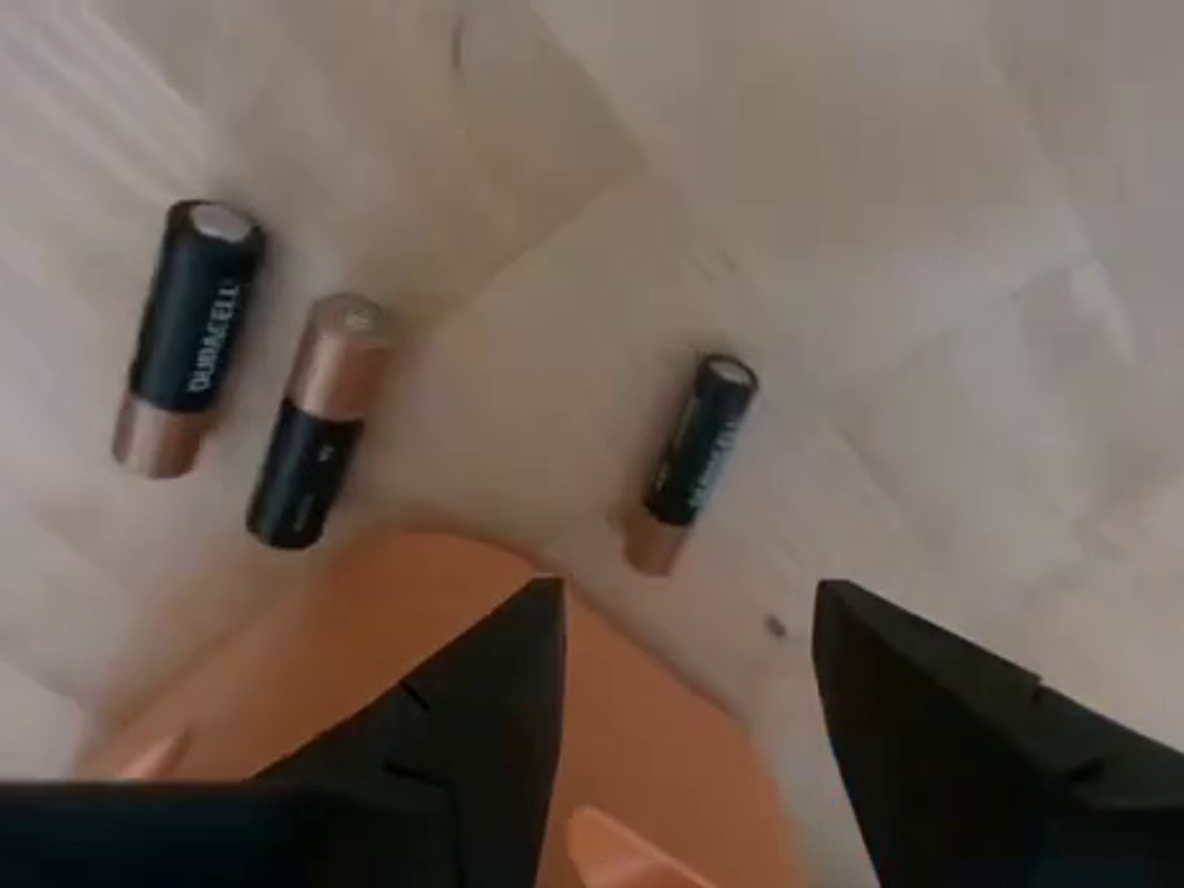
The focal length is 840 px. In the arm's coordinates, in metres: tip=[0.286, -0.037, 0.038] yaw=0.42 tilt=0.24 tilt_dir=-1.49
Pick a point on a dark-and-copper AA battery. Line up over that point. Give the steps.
Dark-and-copper AA battery: pixel (724, 380)
Spot straight below the gripper: (701, 449)
Error right in the picture: about 0.003 m
Error up in the picture: about 0.013 m
Picture right, in the arm's axes = (cos(yaw), sin(yaw)) = (cos(0.42), sin(0.42)) = (0.913, 0.408)
Picture up, in the arm's axes = (-sin(yaw), cos(yaw)) = (-0.408, 0.913)
Move = error right * picture right + error up * picture up = 0.003 * (0.913, 0.408) + 0.013 * (-0.408, 0.913) = (-0.003, 0.013) m
New position = tip + move = (0.286, -0.037) + (-0.003, 0.013) = (0.283, -0.024) m
Distance to move = sqrt((-0.003)^2 + 0.013^2) = 0.013 m
Lined up before the move (within 0.02 m)? 0.013 < 0.02, so yes
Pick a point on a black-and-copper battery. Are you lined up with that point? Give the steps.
Black-and-copper battery: pixel (213, 246)
Spot straight below the gripper: (701, 449)
Error right in the picture: about -0.075 m
Error up in the picture: about 0.035 m
Picture right, in the arm's axes = (cos(yaw), sin(yaw)) = (cos(0.42), sin(0.42)) = (0.913, 0.408)
Picture up, in the arm's axes = (-sin(yaw), cos(yaw)) = (-0.408, 0.913)
Move = error right * picture right + error up * picture up = -0.075 * (0.913, 0.408) + 0.035 * (-0.408, 0.913) = (-0.083, 0.001) m
New position = tip + move = (0.286, -0.037) + (-0.083, 0.001) = (0.203, -0.036) m
Distance to move = sqrt((-0.083)^2 + 0.001^2) = 0.083 m
Lined up (within 0.02 m)? 0.083 >= 0.02, so no
